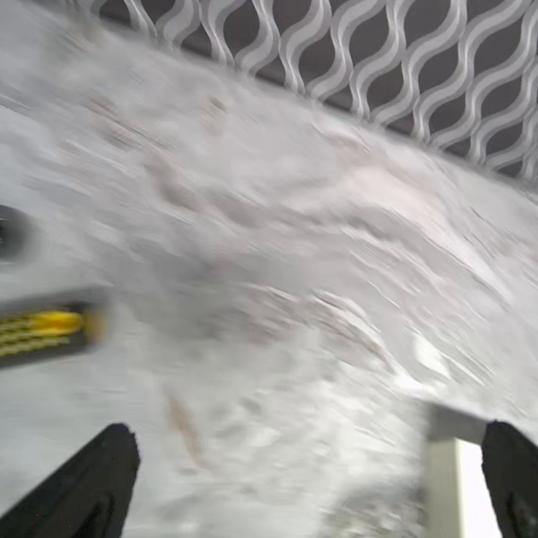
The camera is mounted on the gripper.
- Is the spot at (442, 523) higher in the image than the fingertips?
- No.
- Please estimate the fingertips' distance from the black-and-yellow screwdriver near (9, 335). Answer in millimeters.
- The gap is 183 millimeters.
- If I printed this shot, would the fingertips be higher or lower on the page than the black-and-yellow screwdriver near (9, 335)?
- In the shot, the fingertips appear lower than the black-and-yellow screwdriver near (9, 335).
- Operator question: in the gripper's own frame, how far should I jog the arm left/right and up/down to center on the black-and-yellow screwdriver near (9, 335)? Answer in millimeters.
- It's 156 millimeters to the left and 40 millimeters down.
